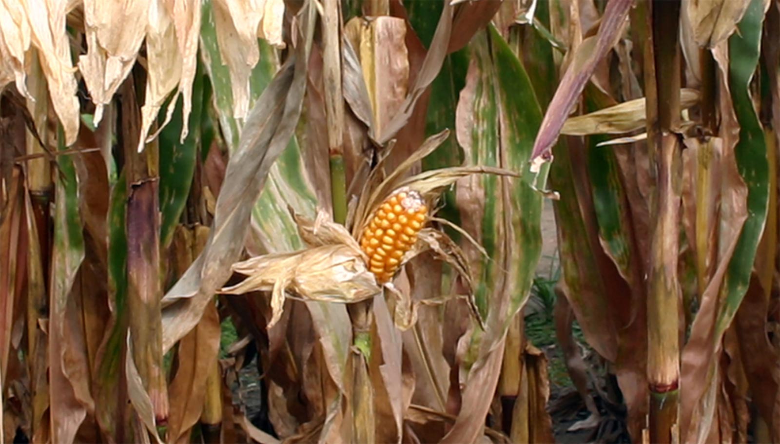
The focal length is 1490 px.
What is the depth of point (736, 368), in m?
1.885
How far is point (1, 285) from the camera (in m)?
1.619
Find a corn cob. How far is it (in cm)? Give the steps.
Pixel: (393, 232)
Opposite edges: (374, 274), (413, 190)
Apparent size = sqrt((413 - 374)**2 + (274 - 190)**2) = 93 px
Actual size ~ 8.4 cm
Depth = focal length * actual size / apparent size = 1490 * 8.4 / 93 = 134.6 cm
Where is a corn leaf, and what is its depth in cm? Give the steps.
Pixel: (179, 158)
Opposite edges: (162, 246), (199, 63)
Apparent size = sqrt((199 - 162)**2 + (246 - 63)**2) = 187 px
Actual size ~ 20.1 cm
Depth = focal length * actual size / apparent size = 1490 * 20.1 / 187 = 160.2 cm
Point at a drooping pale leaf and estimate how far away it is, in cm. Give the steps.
Pixel: (496, 211)
Opposite edges: (474, 438), (502, 39)
Apparent size = sqrt((502 - 474)**2 + (438 - 39)**2) = 400 px
Actual size ~ 45.4 cm
Depth = focal length * actual size / apparent size = 1490 * 45.4 / 400 = 169.1 cm
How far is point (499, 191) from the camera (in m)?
1.704
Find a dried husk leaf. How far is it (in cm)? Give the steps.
Pixel: (308, 277)
Opposite edges: (221, 289), (372, 274)
Apparent size = sqrt((372 - 221)**2 + (289 - 274)**2) = 152 px
Actual size ~ 13.8 cm
Depth = focal length * actual size / apparent size = 1490 * 13.8 / 152 = 135.3 cm
